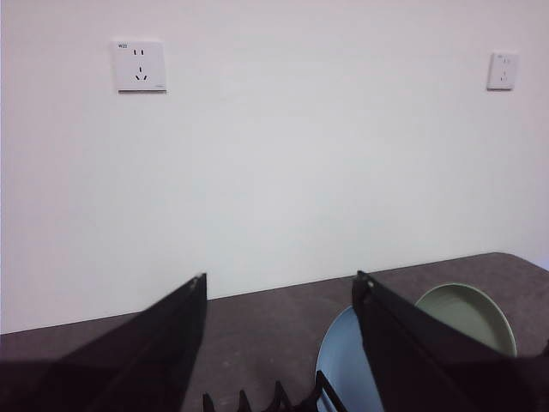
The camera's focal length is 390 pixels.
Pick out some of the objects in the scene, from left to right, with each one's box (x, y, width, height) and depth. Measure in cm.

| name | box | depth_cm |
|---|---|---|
| white wall socket | [112, 41, 54, 50] | 71.4 |
| blue plate | [317, 306, 66, 106] | 60.4 |
| green bowl | [416, 283, 101, 73] | 60.9 |
| white wall socket | [487, 52, 32, 38] | 93.5 |

